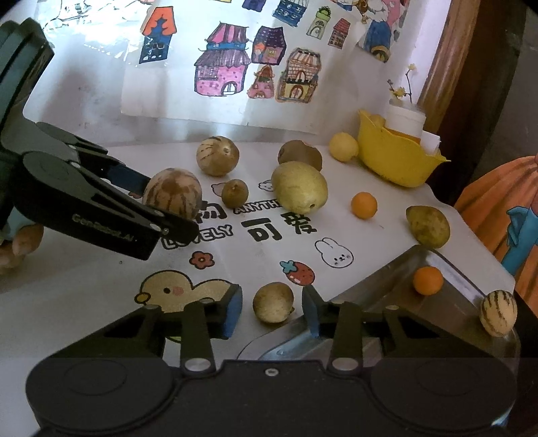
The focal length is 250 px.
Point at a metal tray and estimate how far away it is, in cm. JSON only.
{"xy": [370, 296], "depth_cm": 19.5}
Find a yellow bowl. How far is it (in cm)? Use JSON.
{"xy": [393, 165], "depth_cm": 41.4}
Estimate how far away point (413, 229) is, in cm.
30.9
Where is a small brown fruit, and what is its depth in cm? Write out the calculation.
Location: (273, 303)
Endpoints: (253, 307), (293, 300)
Span in pixels = √((293 - 253)² + (307 - 300)²) = 41 px
Actual span ≈ 2.6 cm
Distance = focal length × actual span / span in pixels = 250 × 2.6 / 41 = 15.9 cm
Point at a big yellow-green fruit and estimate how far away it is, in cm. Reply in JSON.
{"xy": [299, 192], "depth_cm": 24.4}
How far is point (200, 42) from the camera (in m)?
0.25
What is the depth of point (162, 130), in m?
0.31
